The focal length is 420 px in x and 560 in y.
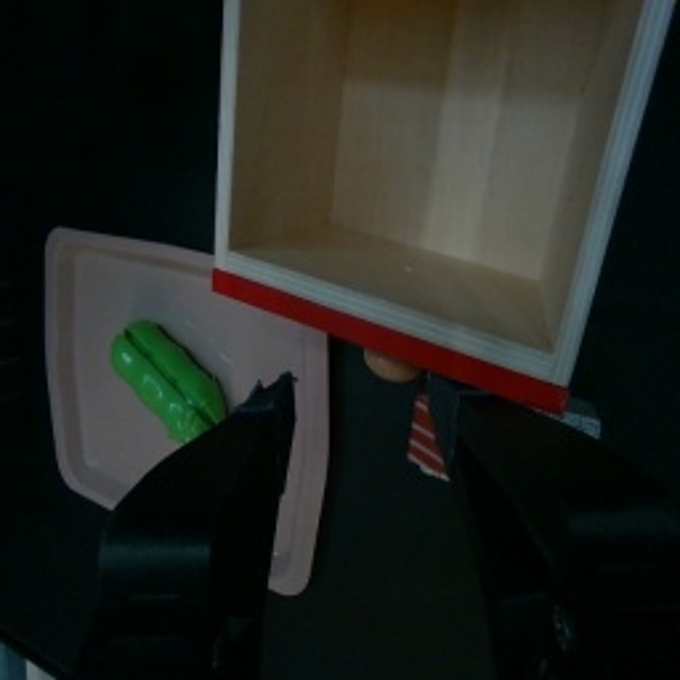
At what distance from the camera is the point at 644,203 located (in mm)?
147

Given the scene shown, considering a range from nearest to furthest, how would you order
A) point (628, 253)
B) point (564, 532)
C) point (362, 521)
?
point (564, 532)
point (628, 253)
point (362, 521)

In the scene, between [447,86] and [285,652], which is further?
[285,652]

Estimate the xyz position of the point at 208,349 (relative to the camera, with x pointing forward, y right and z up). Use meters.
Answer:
(0.228, -0.072, -0.003)

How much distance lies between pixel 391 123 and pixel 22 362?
0.976 ft

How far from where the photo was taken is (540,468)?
0.080 meters

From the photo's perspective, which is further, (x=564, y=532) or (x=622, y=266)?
(x=622, y=266)

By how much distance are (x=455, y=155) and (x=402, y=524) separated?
12.7cm

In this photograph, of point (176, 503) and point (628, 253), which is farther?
point (628, 253)

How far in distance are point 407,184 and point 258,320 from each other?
9.0cm

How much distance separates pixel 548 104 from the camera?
0.481ft

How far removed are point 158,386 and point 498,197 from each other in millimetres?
171

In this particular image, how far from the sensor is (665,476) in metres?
0.155

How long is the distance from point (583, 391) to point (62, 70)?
30.7 cm

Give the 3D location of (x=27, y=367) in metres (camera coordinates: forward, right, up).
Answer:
(0.302, -0.228, -0.015)

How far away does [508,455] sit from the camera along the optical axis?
0.089 metres

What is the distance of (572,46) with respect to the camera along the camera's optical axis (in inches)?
5.56

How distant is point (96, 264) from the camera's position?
0.254m

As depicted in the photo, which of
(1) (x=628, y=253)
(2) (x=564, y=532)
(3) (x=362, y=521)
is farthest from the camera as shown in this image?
(3) (x=362, y=521)

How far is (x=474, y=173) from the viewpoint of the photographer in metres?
0.160

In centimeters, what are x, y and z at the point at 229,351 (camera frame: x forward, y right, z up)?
(22.3, -5.8, -0.4)

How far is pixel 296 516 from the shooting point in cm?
22.2
